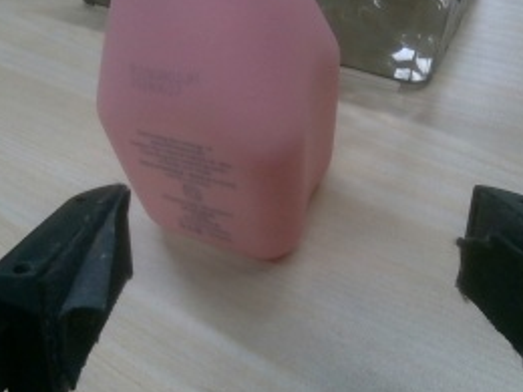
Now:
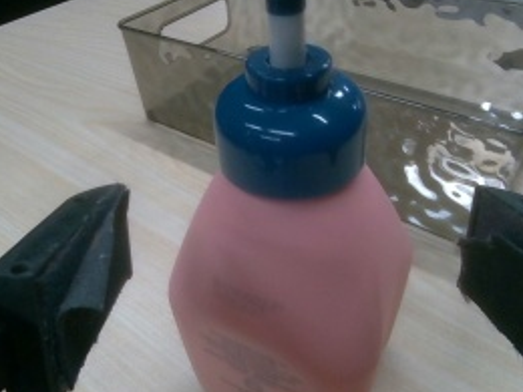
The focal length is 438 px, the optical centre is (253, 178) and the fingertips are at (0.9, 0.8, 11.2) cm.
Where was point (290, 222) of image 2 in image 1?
out of view
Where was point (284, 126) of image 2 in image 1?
out of view
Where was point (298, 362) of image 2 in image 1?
[223, 143]
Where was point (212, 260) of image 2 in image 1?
[127, 48]
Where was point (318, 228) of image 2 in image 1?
out of view
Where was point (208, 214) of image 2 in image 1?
out of view
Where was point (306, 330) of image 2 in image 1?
[225, 105]
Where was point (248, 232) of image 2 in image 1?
[155, 2]
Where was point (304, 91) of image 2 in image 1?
out of view
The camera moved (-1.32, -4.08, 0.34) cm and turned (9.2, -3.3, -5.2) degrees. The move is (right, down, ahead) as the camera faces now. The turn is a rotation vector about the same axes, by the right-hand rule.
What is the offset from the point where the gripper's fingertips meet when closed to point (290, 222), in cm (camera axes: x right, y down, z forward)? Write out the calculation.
Match in image 1: out of view, so can't triangulate
Estimated depth ~ 10.5 cm
Right of the camera = (x - centre x) * depth / focal length = (290 - 253) * 10.5 / 438 = 0.9 cm
Down from the camera = (y - centre y) * depth / focal length = (222 - 178) * 10.5 / 438 = 1.1 cm
From the fingertips = (right, down, depth) - fingertips = (0.9, 1.1, 10.5) - (0.9, 0.8, 11.2) = (0.0, 0.3, -0.7) cm
Would the fingertips close on that exact spot? yes
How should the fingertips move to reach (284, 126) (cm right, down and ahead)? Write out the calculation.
Match in image 1: out of view, so can't triangulate
Estimated depth ~ 9.5 cm
Right of the camera = (x - centre x) * depth / focal length = (284 - 253) * 9.5 / 438 = 0.7 cm
Down from the camera = (y - centre y) * depth / focal length = (126 - 178) * 9.5 / 438 = -1.1 cm
From the fingertips = (right, down, depth) - fingertips = (0.7, -1.1, 9.5) - (0.9, 0.8, 11.2) = (-0.2, -1.9, -1.7) cm
Would the fingertips close on that exact spot? no
